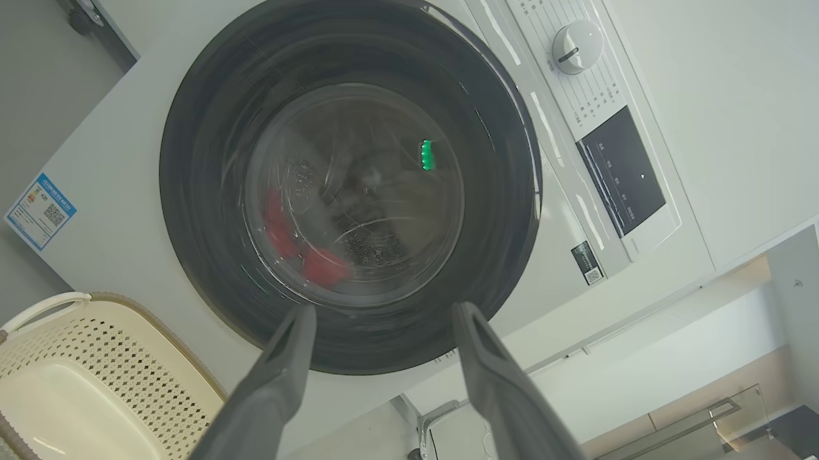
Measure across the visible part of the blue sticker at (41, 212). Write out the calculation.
Physical span: about 6.5 cm
Edge pixels: (23, 196), (59, 228)
Apparent span = sqrt((59 - 23)^2 + (228 - 196)^2) = 48 px
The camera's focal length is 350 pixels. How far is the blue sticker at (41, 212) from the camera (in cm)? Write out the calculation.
Distance from the camera = focal length * physical span / apparent span = 350 * 6.5 / 48 = 47.4 cm
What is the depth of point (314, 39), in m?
0.370
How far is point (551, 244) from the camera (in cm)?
44.9
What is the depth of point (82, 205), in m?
0.449
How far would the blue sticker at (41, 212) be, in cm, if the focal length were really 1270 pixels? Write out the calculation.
Distance from the camera = focal length * physical span / apparent span = 1270 * 6.5 / 48 = 172.0 cm
